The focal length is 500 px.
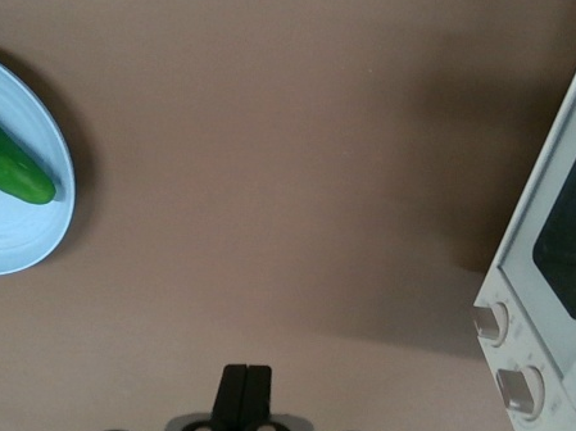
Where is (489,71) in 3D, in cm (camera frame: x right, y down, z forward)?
(16.2, -11.6, 39.6)

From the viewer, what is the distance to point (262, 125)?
0.42 metres

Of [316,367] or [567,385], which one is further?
[316,367]

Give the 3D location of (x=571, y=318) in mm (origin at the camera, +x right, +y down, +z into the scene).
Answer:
(184, 67, 319)

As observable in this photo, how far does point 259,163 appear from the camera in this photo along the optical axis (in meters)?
0.44

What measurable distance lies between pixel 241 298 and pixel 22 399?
31.8cm

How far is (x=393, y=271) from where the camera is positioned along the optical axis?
487 mm

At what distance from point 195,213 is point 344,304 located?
17.7cm

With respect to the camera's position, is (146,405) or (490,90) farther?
(146,405)

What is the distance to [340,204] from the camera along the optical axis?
0.46m

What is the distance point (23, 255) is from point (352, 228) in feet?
1.03

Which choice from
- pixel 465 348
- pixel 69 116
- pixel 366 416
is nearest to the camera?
pixel 69 116

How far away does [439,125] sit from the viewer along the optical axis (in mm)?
417

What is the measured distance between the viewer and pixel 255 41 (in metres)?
0.39

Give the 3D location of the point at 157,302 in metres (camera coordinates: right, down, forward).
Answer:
(-0.137, 0.091, 0.516)

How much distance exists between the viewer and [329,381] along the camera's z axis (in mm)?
559

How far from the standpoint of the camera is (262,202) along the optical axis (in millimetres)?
458

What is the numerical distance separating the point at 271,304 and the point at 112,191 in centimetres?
19.3

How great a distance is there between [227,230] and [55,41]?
217 mm

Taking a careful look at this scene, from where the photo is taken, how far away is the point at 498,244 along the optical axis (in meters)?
0.47

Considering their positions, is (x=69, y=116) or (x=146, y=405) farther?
(x=146, y=405)

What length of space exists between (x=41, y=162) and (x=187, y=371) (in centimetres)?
27.7

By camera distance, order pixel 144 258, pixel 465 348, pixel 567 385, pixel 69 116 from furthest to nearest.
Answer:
pixel 465 348 → pixel 144 258 → pixel 69 116 → pixel 567 385
